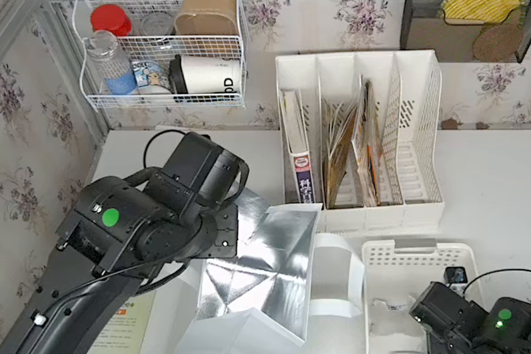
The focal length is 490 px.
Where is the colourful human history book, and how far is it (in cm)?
(369, 165), 91.2 cm
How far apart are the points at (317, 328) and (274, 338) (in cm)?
24.2
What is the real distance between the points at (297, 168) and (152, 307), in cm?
38.8
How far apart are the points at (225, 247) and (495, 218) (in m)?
0.694
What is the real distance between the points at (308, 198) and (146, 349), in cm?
40.0
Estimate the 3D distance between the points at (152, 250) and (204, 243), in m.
0.116
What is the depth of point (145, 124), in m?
1.255
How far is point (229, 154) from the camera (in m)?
0.479
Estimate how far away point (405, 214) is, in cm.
98.9
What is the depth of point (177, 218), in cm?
44.6
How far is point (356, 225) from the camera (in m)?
0.993
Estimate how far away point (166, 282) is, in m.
0.523
